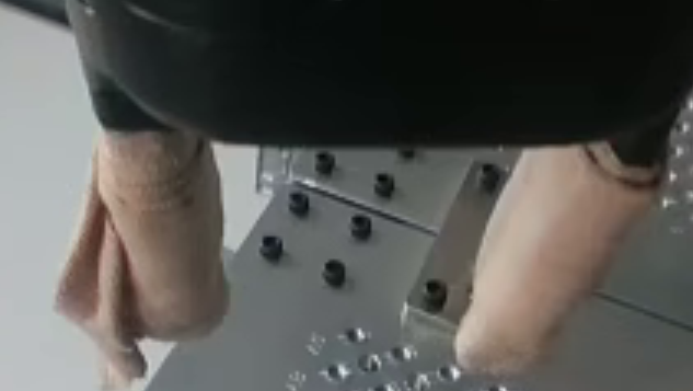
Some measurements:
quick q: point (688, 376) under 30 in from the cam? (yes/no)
yes
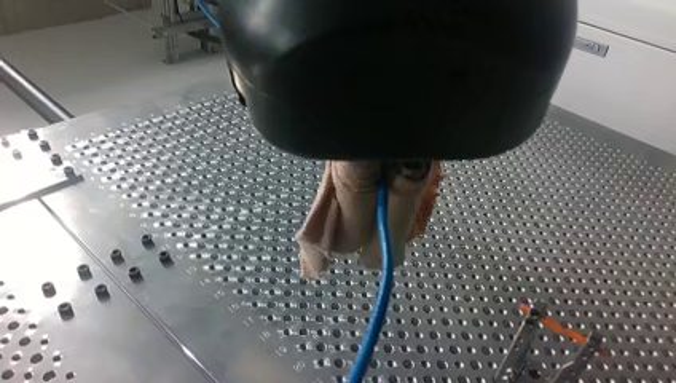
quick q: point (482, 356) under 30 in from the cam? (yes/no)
yes
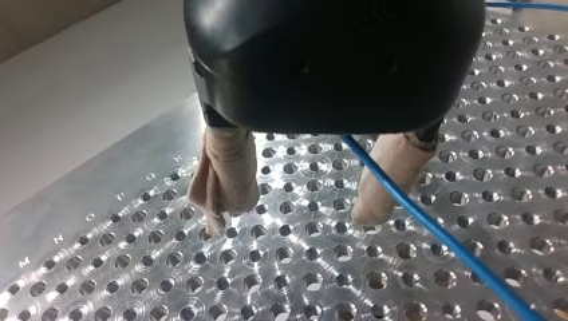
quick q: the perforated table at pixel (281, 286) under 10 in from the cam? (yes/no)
yes
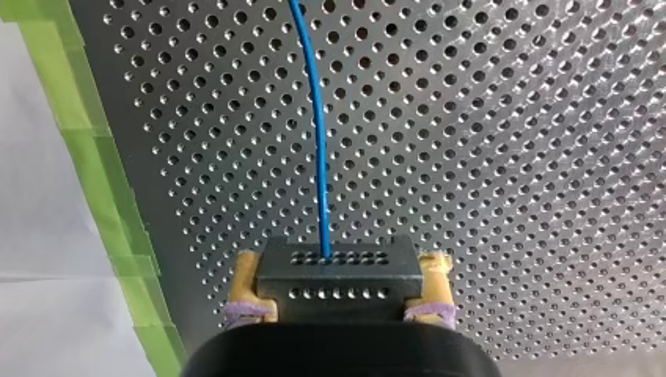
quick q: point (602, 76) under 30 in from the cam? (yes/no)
yes
